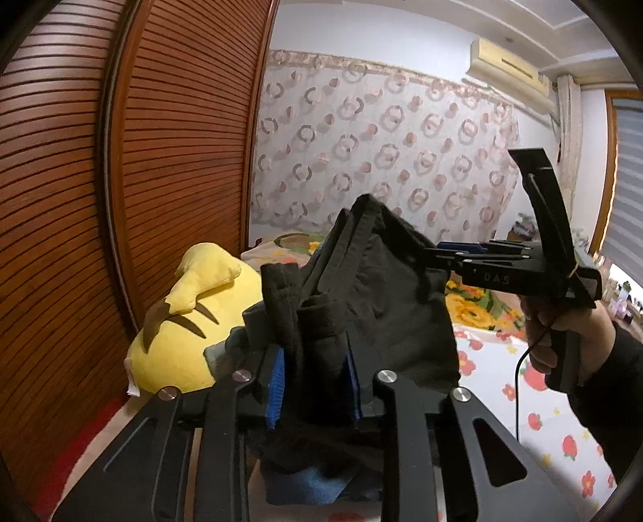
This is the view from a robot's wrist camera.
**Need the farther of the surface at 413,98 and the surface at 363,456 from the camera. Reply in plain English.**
Between the surface at 413,98 and the surface at 363,456, the object deeper in the scene is the surface at 413,98.

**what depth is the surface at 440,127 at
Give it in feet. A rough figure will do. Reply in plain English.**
The depth of the surface at 440,127 is 5 feet.

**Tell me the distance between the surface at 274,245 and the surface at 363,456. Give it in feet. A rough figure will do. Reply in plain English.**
The vector from the surface at 274,245 to the surface at 363,456 has a length of 3 feet.

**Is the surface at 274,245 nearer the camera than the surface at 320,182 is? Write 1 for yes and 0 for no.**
1

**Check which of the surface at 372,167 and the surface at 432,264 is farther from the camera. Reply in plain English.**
Comparing the surface at 432,264 and the surface at 372,167, the more distant object is the surface at 372,167.

